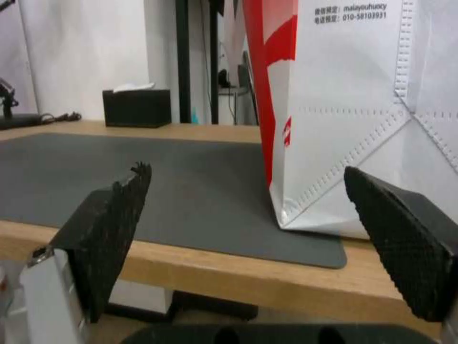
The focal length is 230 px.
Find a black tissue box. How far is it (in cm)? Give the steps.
Pixel: (142, 108)
Opposite edges: (104, 109), (170, 108)
Apparent size = sqrt((170 - 104)^2 + (109 - 108)^2) = 66 px
True size: about 22.5 cm
Depth = focal length * true size / apparent size = 230 * 22.5 / 66 = 78.4 cm
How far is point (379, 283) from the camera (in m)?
0.217
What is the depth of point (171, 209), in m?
0.312
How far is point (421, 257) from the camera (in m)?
0.078
